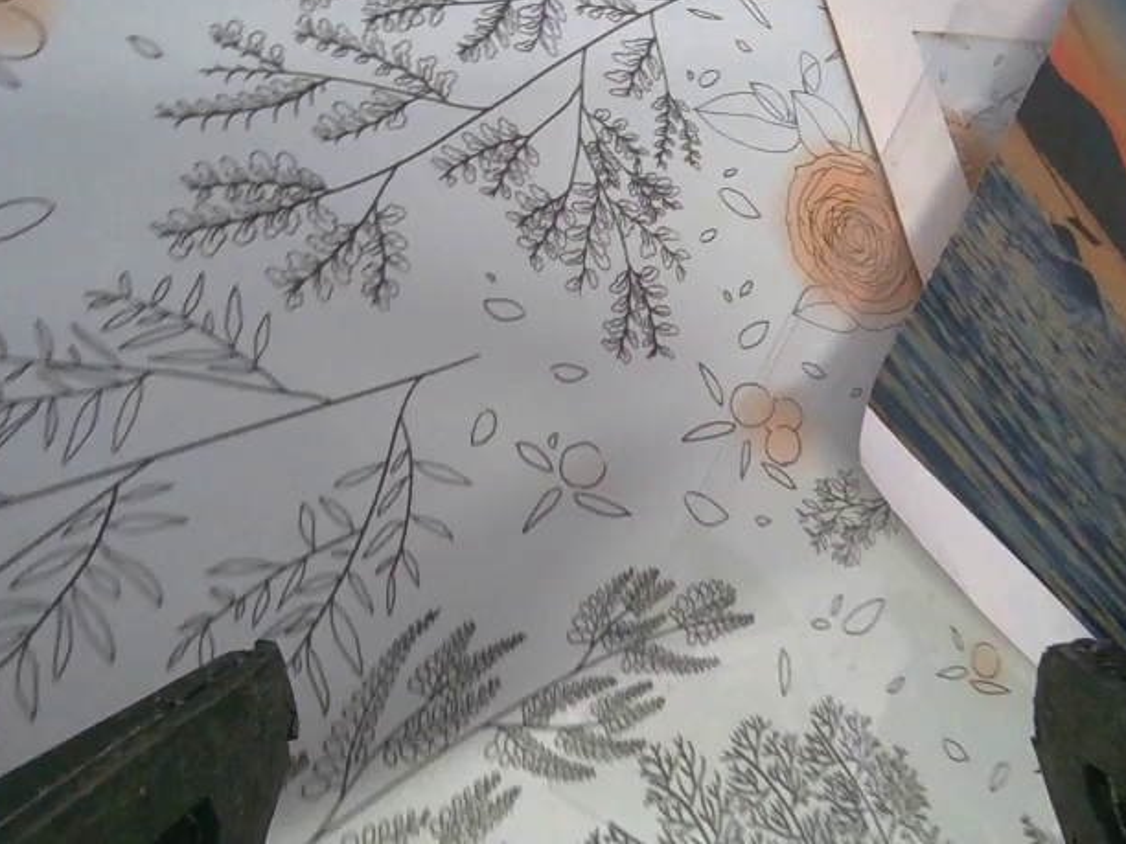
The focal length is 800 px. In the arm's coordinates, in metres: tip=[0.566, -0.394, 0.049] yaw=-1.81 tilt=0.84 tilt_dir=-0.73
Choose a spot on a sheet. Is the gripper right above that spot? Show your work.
Sheet: at (367, 250)
Spot straight below the gripper: (560, 676)
Gap right in the picture ≈ -0.036 m
Gap up in the picture ≈ 0.065 m
Picture right, in the arm's axes = (cos(yaw), sin(yaw)) = (cos(-1.81), sin(-1.81)) = (-0.237, -0.972)
Picture up, in the arm's axes = (-sin(yaw), cos(yaw)) = (0.972, -0.237)
Move = gap right · picture right + gap up · picture up = -0.036 · (-0.237, -0.972) + 0.065 · (0.972, -0.237) = (0.072, 0.020) m
Goal = tip + move = (0.566, -0.394) + (0.072, 0.020) = (0.638, -0.374) m
Length of the move = √(0.072² + 0.020²) = 0.075 m
Lined up (within 0.02 m)? 0.075 ≥ 0.02, so no
